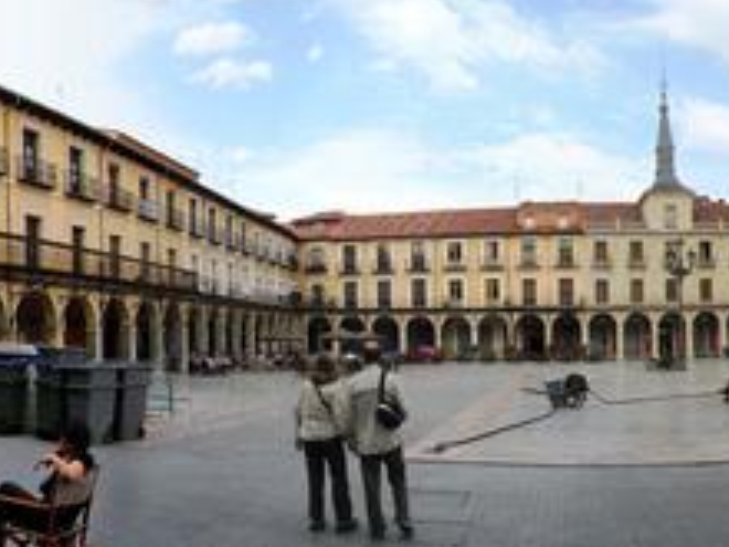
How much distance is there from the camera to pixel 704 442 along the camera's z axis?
12.6 metres

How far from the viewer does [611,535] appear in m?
7.33

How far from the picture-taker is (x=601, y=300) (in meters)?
65.9

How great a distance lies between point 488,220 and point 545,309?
7090 millimetres

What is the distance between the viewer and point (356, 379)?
295 inches

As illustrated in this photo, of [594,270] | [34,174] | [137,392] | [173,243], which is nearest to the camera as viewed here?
[137,392]

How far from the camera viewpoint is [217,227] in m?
48.9

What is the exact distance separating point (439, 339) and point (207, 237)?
77.0 feet

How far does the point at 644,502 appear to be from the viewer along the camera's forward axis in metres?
8.64

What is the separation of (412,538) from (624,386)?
20.3 meters

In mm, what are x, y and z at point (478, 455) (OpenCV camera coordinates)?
(1316, 2071, 12051)

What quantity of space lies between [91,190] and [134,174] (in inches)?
176

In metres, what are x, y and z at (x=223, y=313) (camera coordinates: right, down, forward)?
(-6.01, 1.77, 49.31)

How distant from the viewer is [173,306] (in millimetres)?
41679

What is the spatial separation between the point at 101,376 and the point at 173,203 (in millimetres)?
29012

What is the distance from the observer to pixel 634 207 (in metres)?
68.8

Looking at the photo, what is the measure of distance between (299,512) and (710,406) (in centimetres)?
1215

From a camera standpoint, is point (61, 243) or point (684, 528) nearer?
point (684, 528)

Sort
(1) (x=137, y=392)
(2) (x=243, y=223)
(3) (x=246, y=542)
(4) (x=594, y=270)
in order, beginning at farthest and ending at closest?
1. (4) (x=594, y=270)
2. (2) (x=243, y=223)
3. (1) (x=137, y=392)
4. (3) (x=246, y=542)

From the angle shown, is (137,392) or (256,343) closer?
(137,392)

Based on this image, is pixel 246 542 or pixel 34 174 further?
pixel 34 174

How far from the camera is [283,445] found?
13.7 metres

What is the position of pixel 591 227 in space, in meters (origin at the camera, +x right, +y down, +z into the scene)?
(14.33, -2.94, 65.72)
